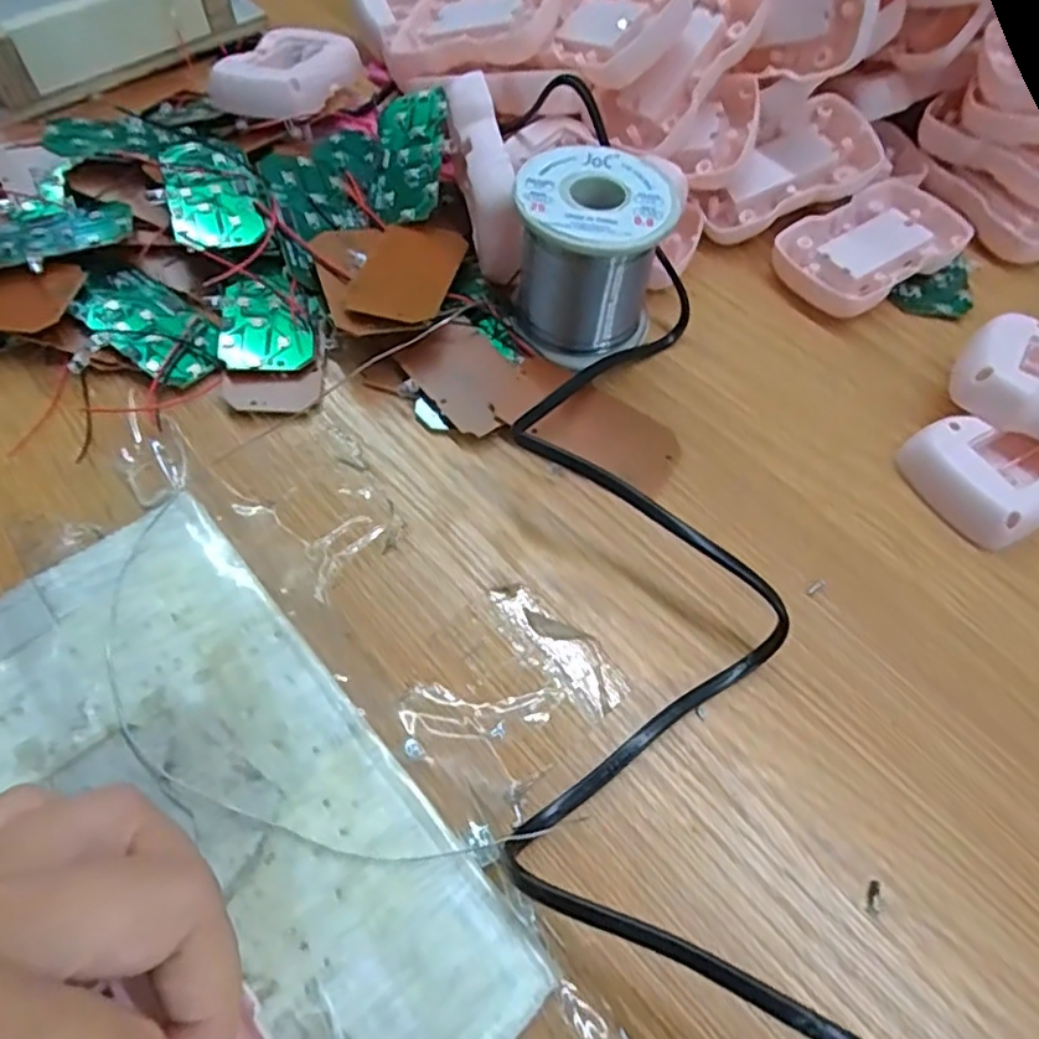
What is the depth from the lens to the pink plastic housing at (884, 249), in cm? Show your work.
Edge pixels: (792, 292), (946, 203)
Actual size parallel to the image plane ≈ 8.5 cm
Apparent size = sqrt((946 - 792)^2 + (292 - 203)^2) = 178 px
Focal length ≈ 720 px
Distance = focal length * actual size / apparent size = 720 * 8.5 / 178 = 34.4 cm
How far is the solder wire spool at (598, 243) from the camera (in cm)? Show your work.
Edge pixels: (583, 145), (583, 368)
Actual size parallel to the image plane ≈ 9.2 cm
Apparent size = 368 - 145 = 223 px
Distance = focal length * actual size / apparent size = 720 * 9.2 / 223 = 29.7 cm
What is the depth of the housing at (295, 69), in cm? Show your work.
Edge pixels: (209, 74), (362, 74)
Actual size parallel to the image plane ≈ 7.9 cm
Apparent size = 362 - 209 = 153 px
Distance = focal length * actual size / apparent size = 720 * 7.9 / 153 = 37.2 cm
